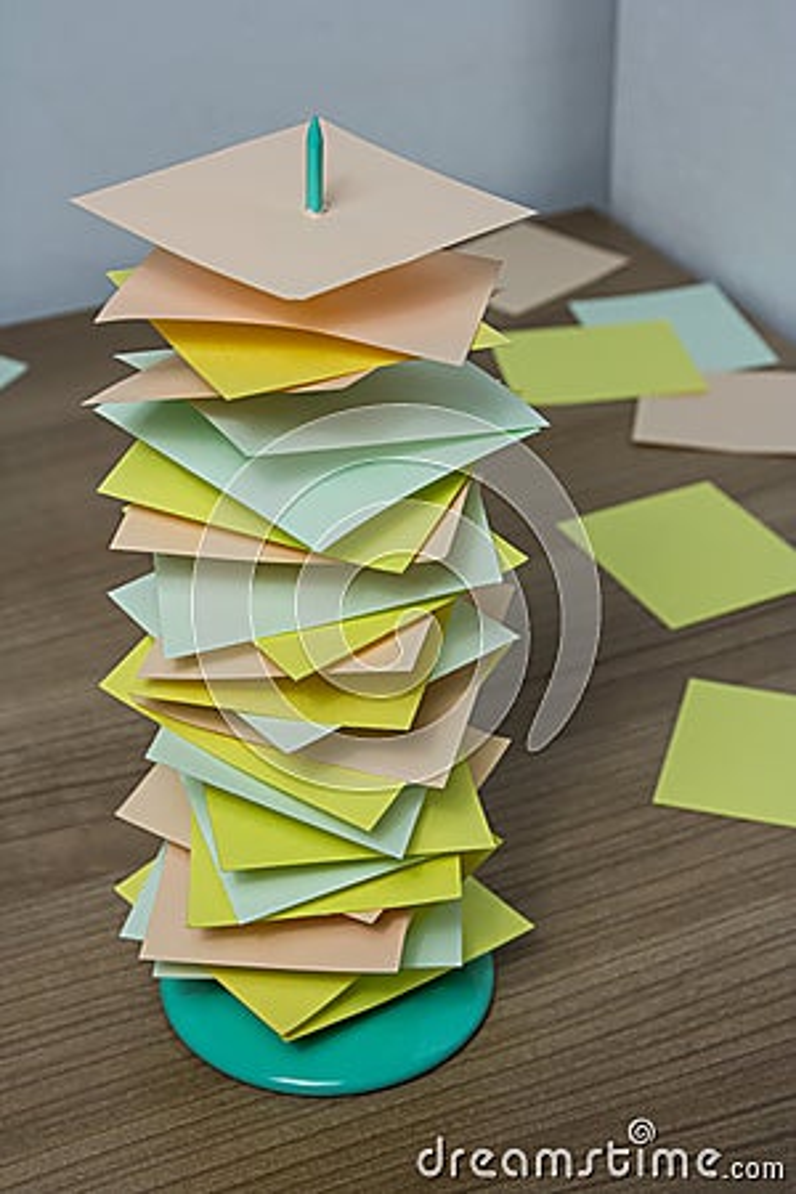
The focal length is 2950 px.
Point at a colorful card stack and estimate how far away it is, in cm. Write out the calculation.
Location: (311, 595)
Opposite edges: (295, 133), (319, 1089)
Size in the image = sqrt((319 - 295)**2 + (1089 - 133)**2) = 956 px
Physical size ~ 25.7 cm
Depth = focal length * physical size / size in the image = 2950 * 25.7 / 956 = 79.3 cm
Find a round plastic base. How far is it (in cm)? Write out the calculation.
Location: (335, 1046)
Opposite edges: (184, 1041), (481, 1022)
Size in the image = sqrt((481 - 184)**2 + (1041 - 1022)**2) = 298 px
Physical size ~ 8.7 cm
Depth = focal length * physical size / size in the image = 2950 * 8.7 / 298 = 86.1 cm
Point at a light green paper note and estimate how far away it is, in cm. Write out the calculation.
Location: (598, 364)
Opposite edges: (500, 364), (693, 364)
Size in the image = 693 - 500 = 193 px
Physical size ~ 8.2 cm
Depth = focal length * physical size / size in the image = 2950 * 8.2 / 193 = 125.3 cm
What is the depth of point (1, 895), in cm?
92.8
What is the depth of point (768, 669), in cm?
104.1
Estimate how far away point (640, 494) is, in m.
1.155
